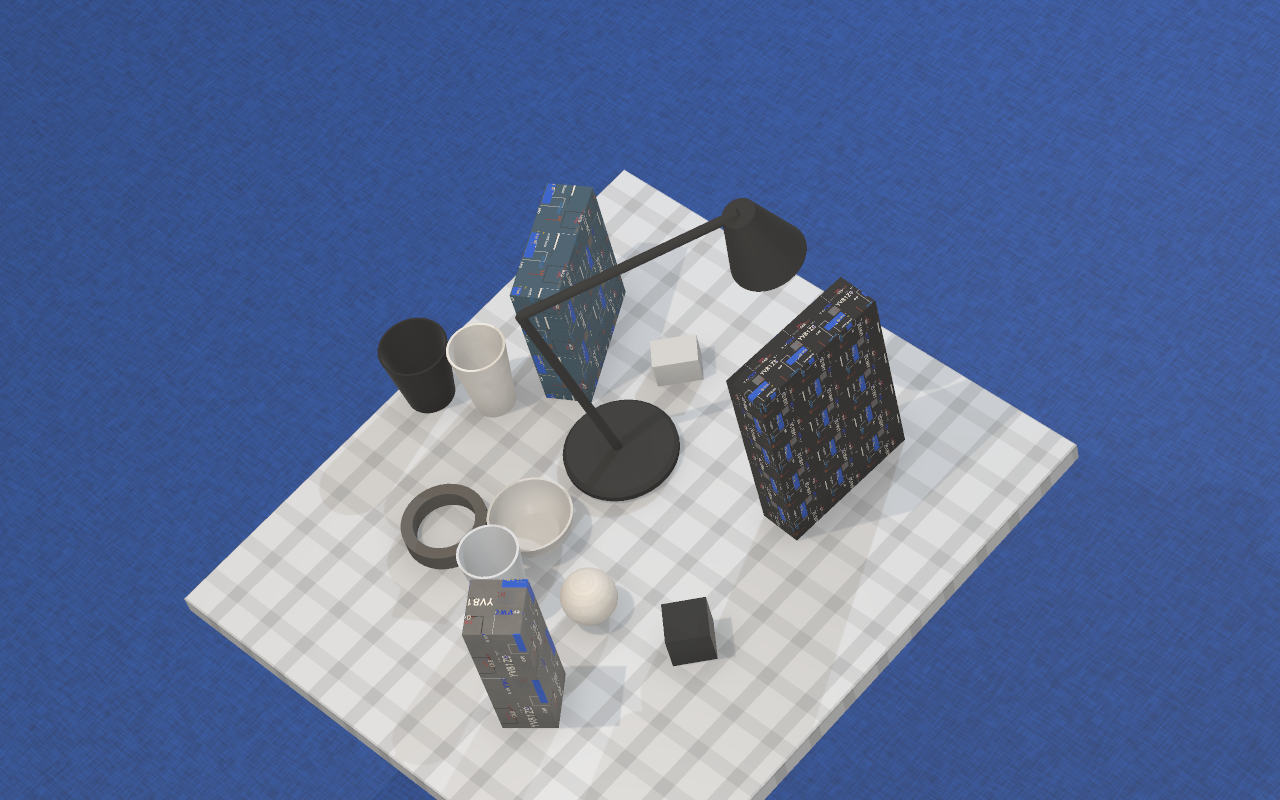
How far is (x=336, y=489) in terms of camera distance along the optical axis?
404.1 centimetres

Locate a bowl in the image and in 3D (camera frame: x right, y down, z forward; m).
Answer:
(533, 514), at (-0.126, 0.135, 3.961)

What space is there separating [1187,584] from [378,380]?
1.23m

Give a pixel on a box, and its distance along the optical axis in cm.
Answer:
(817, 408), 374.6 cm

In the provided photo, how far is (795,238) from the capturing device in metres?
3.72

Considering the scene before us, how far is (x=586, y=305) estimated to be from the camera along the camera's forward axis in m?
3.99

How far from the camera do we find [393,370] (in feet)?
13.32

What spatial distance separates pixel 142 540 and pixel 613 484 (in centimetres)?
113.3

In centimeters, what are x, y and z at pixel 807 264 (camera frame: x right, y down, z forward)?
(24.5, -19.8, 490.8)

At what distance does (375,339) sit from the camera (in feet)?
16.33

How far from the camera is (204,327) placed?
505.0cm

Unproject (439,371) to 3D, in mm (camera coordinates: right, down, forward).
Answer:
(-240, -34, 4014)

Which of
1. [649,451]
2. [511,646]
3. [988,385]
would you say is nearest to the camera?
[511,646]

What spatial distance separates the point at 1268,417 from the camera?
4.61 meters

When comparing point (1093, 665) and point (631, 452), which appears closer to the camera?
point (631, 452)

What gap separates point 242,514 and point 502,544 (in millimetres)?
1066

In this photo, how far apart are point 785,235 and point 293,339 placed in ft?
4.82

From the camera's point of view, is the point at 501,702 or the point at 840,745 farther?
the point at 840,745

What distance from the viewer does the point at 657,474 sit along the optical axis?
3.94m
